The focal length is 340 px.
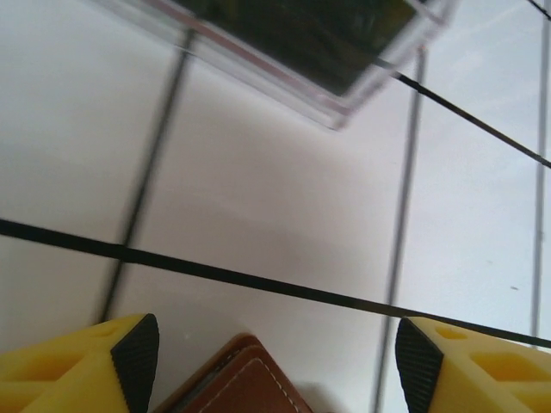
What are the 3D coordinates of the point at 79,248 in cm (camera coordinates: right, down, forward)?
(-5.1, 1.1, 8.9)

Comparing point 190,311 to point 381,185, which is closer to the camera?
point 190,311

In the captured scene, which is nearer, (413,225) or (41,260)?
(41,260)

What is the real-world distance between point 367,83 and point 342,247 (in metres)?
0.06

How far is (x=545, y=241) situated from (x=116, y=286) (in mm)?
215

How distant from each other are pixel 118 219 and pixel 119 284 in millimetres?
18

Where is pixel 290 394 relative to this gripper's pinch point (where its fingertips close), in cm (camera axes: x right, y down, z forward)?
(0.4, 2.3, 1.0)

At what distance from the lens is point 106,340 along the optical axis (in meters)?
0.07

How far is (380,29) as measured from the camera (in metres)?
0.10

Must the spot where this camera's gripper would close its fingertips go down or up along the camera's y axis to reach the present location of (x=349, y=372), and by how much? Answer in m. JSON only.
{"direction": "down", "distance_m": 0.025}

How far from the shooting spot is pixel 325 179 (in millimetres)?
126

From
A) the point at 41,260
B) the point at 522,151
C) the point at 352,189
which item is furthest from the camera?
the point at 522,151

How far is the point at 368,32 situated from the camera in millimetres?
103

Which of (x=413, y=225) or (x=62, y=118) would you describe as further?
(x=413, y=225)

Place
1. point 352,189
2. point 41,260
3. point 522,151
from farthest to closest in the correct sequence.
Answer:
point 522,151 > point 352,189 > point 41,260

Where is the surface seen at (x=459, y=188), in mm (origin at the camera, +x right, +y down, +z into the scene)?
(87, -9, 159)

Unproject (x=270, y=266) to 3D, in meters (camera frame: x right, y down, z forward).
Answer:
(-0.001, 0.019, 0.113)

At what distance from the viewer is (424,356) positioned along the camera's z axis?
78mm

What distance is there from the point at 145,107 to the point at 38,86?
0.03m

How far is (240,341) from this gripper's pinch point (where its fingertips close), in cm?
1.8

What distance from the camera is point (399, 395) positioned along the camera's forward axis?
0.429 feet

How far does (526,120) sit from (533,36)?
57mm

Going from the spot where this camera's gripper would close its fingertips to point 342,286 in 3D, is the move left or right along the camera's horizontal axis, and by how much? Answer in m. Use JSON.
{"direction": "right", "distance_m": 0.024}

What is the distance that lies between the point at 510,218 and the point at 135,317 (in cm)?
18.2

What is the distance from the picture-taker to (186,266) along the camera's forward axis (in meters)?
0.10

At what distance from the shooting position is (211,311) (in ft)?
0.34

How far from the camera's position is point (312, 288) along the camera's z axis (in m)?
0.12
